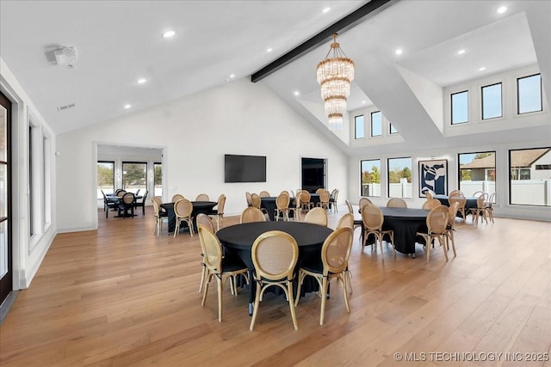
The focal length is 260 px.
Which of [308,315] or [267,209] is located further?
[267,209]

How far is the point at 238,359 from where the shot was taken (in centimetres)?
200

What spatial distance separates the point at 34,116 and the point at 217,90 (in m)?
6.02

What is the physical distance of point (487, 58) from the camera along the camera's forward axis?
7465 millimetres

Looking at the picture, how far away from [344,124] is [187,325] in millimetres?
11970

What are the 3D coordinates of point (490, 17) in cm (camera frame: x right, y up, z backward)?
(440, 341, -539)

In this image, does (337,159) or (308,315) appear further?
(337,159)

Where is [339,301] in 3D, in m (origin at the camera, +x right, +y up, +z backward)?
(0.72, -1.32, -2.95)

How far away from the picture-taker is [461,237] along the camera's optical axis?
606 centimetres

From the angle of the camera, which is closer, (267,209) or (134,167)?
(267,209)

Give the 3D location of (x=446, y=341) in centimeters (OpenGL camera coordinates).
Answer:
(144, -133, -221)

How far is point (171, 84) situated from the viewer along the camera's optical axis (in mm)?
5836

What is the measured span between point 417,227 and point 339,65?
342cm

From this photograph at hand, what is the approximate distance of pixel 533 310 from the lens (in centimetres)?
271

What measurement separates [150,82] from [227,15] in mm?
2518

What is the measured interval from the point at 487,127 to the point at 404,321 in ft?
29.8

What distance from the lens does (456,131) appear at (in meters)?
9.38

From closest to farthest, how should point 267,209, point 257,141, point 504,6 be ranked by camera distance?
point 504,6 → point 267,209 → point 257,141

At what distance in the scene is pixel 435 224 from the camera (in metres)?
4.41

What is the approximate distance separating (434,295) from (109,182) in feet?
46.2

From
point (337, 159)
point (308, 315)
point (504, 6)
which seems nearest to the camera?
point (308, 315)

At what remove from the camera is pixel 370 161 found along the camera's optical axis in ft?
42.7

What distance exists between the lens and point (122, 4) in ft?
7.27
